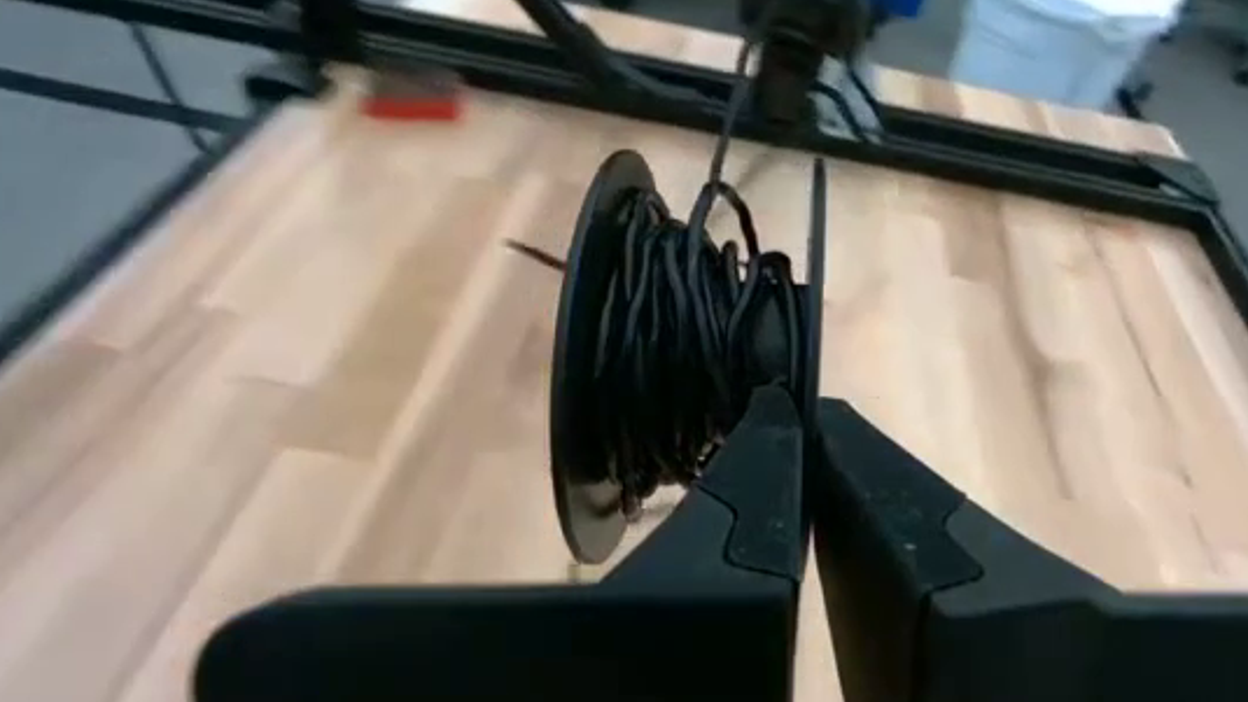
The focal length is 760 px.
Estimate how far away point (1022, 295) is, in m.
0.527
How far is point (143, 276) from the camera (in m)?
0.409
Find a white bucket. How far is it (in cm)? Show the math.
Pixel: (1074, 3)
Endpoints: (968, 1), (1148, 41)
Apparent size = √((1148 - 968)² + (41 - 1)²) = 184 px
Real size ≈ 38.2 cm
Distance from the camera = focal length · real size / apparent size = 760 · 38.2 / 184 = 157.8 cm
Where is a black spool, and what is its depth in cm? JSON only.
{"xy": [582, 446], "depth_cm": 11.6}
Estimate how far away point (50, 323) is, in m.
0.379
